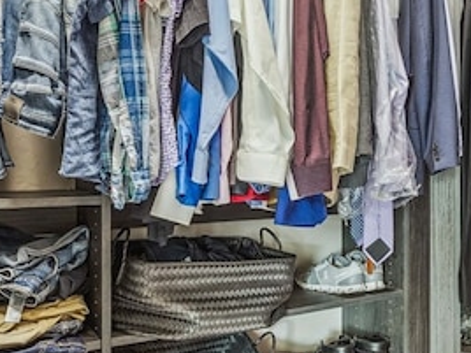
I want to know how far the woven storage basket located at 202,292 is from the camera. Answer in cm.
approximately 189.6 centimetres
